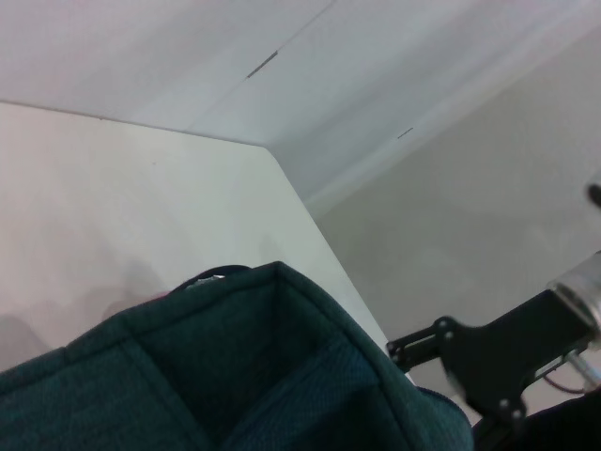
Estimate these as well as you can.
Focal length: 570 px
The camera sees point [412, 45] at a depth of 79cm.
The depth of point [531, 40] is 110cm.
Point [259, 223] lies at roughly 71cm from the camera.
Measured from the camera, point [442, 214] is 146cm away.
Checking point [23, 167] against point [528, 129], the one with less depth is point [23, 167].
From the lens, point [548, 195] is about 139cm away.
